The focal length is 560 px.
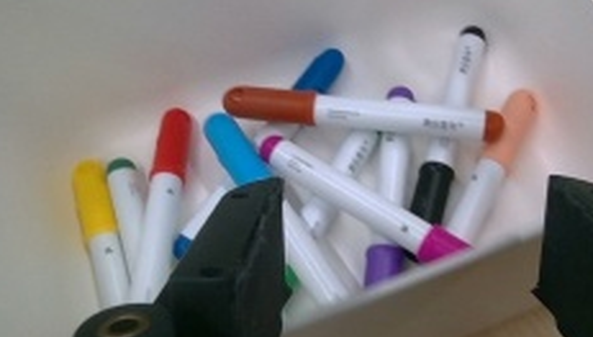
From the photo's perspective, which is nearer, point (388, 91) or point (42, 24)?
point (42, 24)

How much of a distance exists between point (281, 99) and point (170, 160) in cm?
6.1

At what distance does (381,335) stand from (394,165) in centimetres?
11.7

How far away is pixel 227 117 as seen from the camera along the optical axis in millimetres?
277

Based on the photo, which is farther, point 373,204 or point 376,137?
point 376,137

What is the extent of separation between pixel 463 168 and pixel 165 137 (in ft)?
0.48

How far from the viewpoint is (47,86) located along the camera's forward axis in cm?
27.3

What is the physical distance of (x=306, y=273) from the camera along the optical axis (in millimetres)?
247

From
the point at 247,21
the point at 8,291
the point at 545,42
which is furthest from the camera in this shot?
the point at 247,21

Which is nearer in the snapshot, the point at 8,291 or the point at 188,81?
the point at 8,291

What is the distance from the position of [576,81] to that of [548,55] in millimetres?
22

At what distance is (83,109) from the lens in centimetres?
29.1

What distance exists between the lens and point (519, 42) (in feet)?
0.88

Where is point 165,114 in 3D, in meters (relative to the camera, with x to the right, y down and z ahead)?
(-0.066, -0.028, 0.298)

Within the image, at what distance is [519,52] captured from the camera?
272mm

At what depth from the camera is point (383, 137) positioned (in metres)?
0.27

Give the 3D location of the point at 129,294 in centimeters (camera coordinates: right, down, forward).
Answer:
(-7.3, 5.6, 25.8)

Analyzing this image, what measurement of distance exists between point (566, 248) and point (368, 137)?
0.613 feet

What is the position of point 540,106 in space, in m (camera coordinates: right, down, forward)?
(0.121, -0.031, 0.264)

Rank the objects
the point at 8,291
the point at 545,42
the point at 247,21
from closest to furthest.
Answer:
the point at 8,291 → the point at 545,42 → the point at 247,21

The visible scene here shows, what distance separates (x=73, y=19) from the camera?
257 mm

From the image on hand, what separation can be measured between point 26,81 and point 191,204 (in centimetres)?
9.1

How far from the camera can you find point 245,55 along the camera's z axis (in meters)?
0.30
